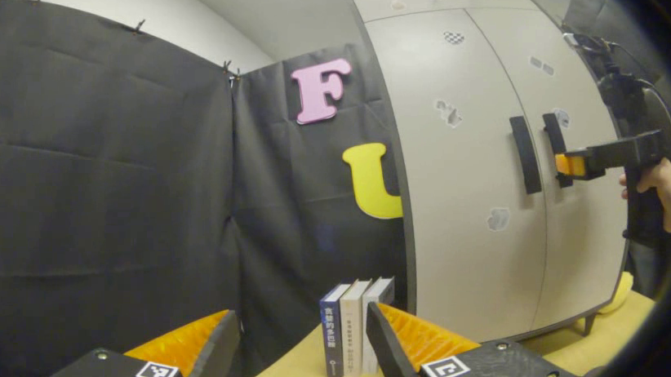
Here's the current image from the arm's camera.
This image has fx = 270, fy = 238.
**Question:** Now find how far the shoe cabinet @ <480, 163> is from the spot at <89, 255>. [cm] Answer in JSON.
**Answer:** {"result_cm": 94.2}

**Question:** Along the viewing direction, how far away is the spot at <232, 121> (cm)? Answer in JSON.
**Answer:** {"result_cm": 114.1}

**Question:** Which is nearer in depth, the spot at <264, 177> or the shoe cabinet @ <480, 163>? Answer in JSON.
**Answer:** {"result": "shoe cabinet @ <480, 163>"}

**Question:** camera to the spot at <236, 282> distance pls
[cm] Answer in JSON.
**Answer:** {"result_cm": 96.2}

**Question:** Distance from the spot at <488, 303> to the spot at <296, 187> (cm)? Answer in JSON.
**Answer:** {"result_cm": 84.9}

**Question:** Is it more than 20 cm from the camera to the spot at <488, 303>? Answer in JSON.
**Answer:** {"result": true}

